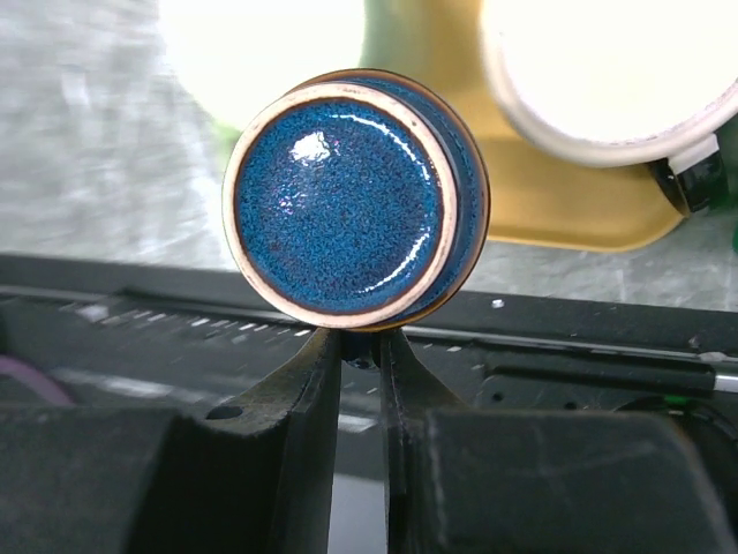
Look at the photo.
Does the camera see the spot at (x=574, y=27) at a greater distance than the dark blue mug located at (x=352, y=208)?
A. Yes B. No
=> A
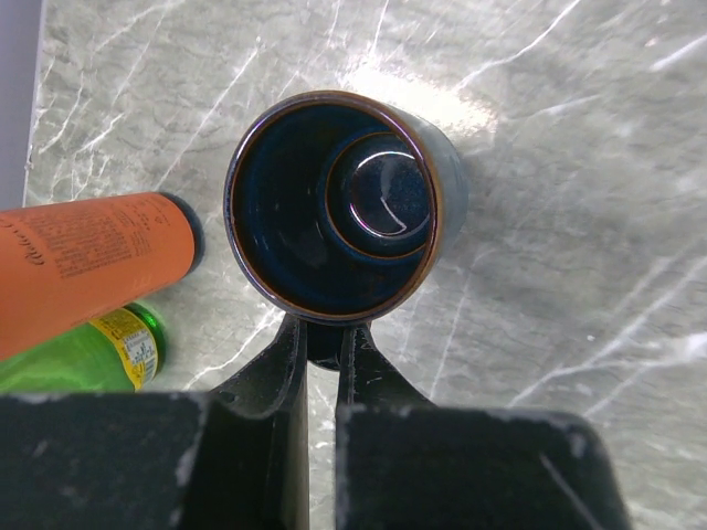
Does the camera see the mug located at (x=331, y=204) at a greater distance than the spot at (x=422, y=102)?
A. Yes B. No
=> B
